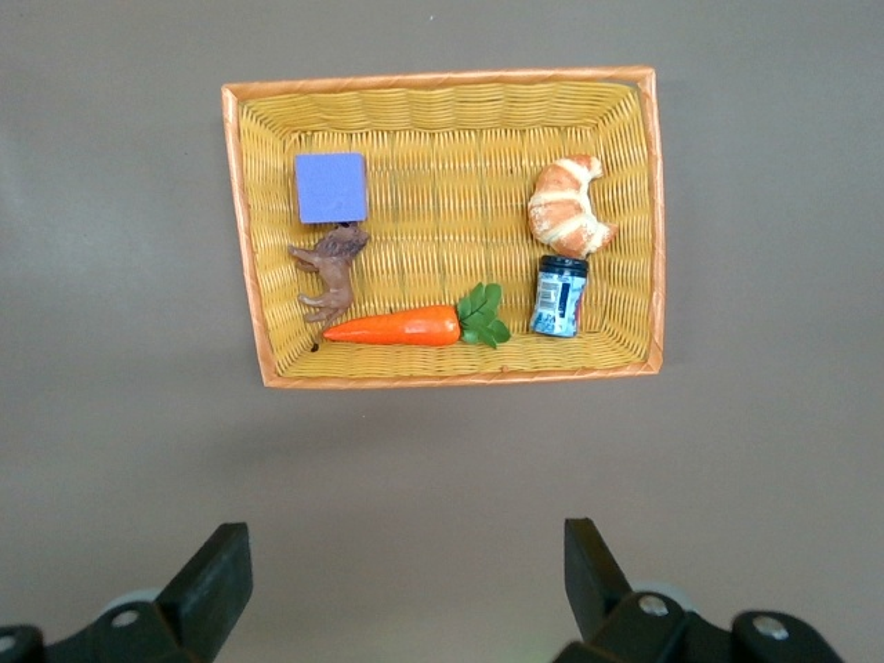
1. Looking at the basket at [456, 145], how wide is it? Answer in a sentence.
I'd say 15.5 inches.
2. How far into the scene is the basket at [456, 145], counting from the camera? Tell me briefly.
Close to 21.4 inches.
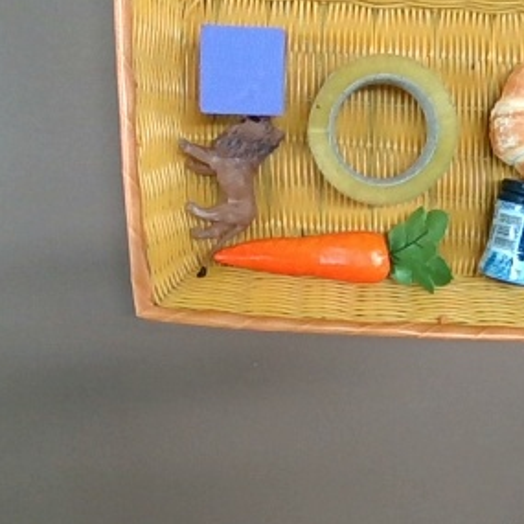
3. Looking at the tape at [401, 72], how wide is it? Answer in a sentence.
I'd say 4.5 inches.
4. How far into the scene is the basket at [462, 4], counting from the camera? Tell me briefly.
Close to 21.7 inches.
